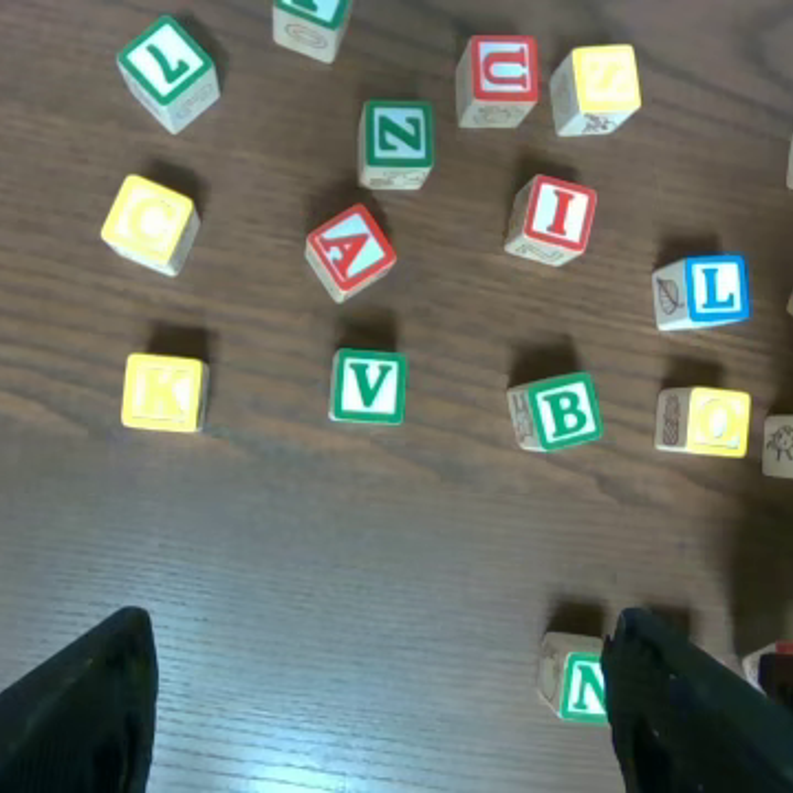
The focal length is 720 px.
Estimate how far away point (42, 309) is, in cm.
31.9
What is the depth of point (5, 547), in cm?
31.4
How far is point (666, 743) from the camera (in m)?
0.078
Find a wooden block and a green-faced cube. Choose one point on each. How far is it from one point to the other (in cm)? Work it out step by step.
Wooden block: pixel (166, 64), depth ≈ 30.0 cm
Green-faced cube: pixel (397, 122), depth ≈ 31.2 cm
Difference in the image plane ≈ 10.0 cm
Depth difference = 31.2 - 30.0 = 1.2 cm
Straight-line distance = sqrt(difference in the image plane^2 + depth difference^2) = sqrt(10.0^2 + 1.2^2) = 10.1 cm
